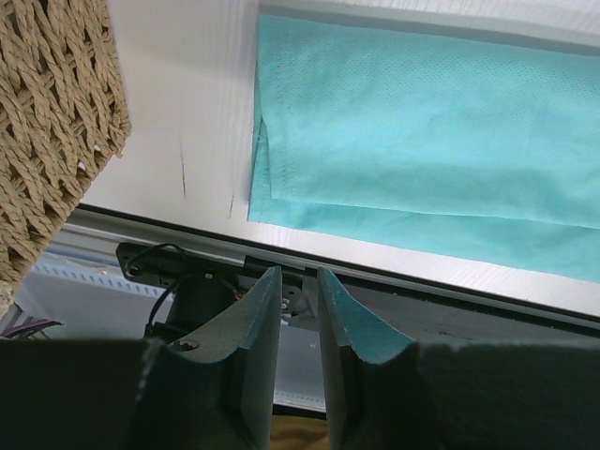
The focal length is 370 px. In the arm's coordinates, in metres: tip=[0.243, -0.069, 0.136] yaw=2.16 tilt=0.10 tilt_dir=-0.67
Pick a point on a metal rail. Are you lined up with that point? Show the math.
Metal rail: at (394, 284)
Spot straight below the gripper: (318, 99)
Gap right in the picture: about 0.088 m
Gap up in the picture: about -0.217 m
Picture right, in the arm's axes = (cos(yaw), sin(yaw)) = (cos(2.16), sin(2.16)) = (-0.556, 0.831)
Picture up, in the arm's axes = (-sin(yaw), cos(yaw)) = (-0.831, -0.556)
Move = gap right * picture right + gap up * picture up = 0.088 * (-0.556, 0.831) + (-0.217) * (-0.831, -0.556) = (0.131, 0.194) m
Goal = tip + move = (0.243, -0.069) + (0.131, 0.194) = (0.374, 0.125) m
Distance to move = sqrt(0.131^2 + 0.194^2) = 0.234 m
Lined up (within 0.02 m)? 0.234 >= 0.02, so no
